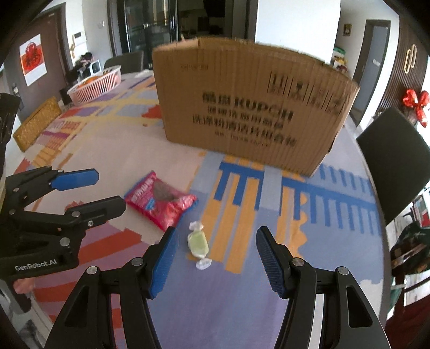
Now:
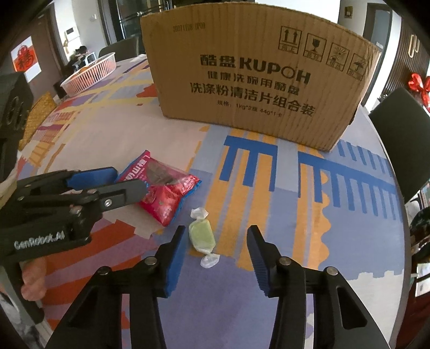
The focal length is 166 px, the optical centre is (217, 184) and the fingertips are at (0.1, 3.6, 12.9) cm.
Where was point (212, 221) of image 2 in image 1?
[206, 232]
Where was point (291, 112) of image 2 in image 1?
[276, 144]
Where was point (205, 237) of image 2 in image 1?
[201, 245]
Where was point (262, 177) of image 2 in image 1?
[249, 198]
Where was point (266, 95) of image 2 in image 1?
[255, 129]
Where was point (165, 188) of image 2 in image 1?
[169, 204]
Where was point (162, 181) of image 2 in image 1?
[166, 198]
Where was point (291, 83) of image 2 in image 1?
[277, 120]
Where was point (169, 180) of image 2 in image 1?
[172, 198]
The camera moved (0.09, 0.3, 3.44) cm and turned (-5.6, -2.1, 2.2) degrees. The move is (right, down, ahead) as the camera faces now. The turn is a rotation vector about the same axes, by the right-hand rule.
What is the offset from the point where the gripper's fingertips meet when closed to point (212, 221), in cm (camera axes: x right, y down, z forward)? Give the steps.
In image 1: (206, 232)
Lens distortion: small
Corrected for the turn = (206, 232) rotated by (5.6, 2.1, -2.2) degrees = (214, 215)
Disparity in y = 215 − 221 = -6 px, too small to triangulate
Depth ≈ 14.0 cm
Right of the camera = (x − centre x) × depth / focal length = (212 − 217) × 14.0 / 166 = -0.4 cm
Down from the camera = (y − centre y) × depth / focal length = (221 − 184) × 14.0 / 166 = 3.1 cm
Offset = (right, down, depth) − fingertips = (-0.4, 3.1, 14.0) − (0.1, 3.6, 12.9) = (-0.5, -0.5, 1.1) cm
Between the fingers? maybe
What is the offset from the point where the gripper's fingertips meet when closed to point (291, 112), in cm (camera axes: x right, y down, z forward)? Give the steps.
In image 1: (276, 144)
Lens distortion: too large to triangulate
Depth ≈ 14.7 cm
Right of the camera ≈ 7.6 cm
Down from the camera ≈ -7.5 cm
Offset = (right, down, depth) − fingertips = (7.6, -7.5, 14.7) − (0.1, 3.6, 12.9) = (7.5, -11.1, 1.8) cm
Between the fingers? no
